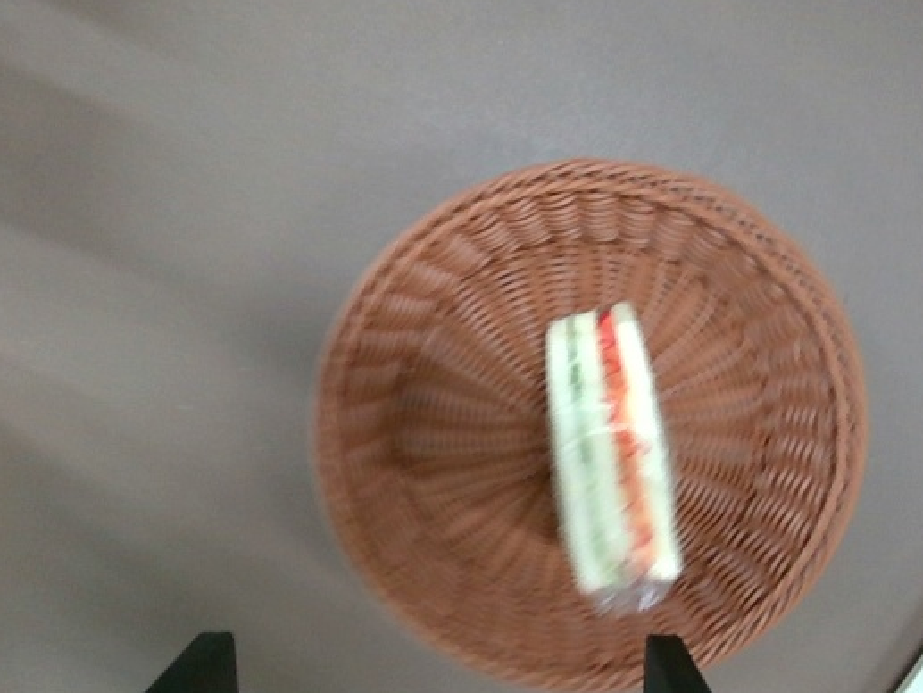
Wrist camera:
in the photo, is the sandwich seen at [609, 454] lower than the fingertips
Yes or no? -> no
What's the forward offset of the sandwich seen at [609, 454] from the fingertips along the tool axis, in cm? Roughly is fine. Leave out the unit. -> 17
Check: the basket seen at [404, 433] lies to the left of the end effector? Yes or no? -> yes
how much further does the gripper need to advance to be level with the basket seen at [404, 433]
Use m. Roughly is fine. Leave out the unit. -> 0.26
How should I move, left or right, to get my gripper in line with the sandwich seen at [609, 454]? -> right
